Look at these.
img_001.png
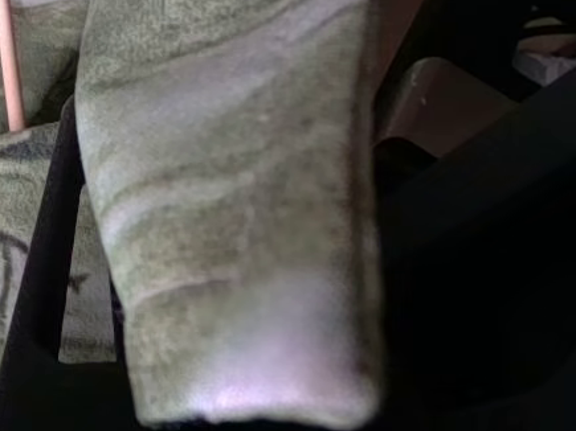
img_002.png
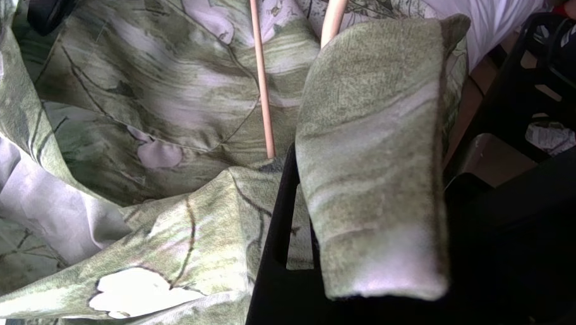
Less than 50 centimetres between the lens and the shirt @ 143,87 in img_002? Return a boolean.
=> true
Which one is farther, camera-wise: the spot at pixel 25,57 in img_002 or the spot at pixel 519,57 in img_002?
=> The spot at pixel 519,57 in img_002 is more distant.
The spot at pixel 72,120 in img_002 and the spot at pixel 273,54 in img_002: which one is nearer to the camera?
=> It's the spot at pixel 72,120 in img_002.
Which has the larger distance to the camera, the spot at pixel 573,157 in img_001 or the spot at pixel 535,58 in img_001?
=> The spot at pixel 535,58 in img_001 is more distant.
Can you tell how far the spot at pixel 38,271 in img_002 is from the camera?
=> The depth is 19.6 centimetres.
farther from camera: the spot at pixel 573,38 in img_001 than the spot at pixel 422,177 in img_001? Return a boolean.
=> true
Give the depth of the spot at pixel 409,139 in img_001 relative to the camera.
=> The depth is 39.7 centimetres.
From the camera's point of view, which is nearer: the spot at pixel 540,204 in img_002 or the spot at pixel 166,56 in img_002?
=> Going with the spot at pixel 540,204 in img_002.
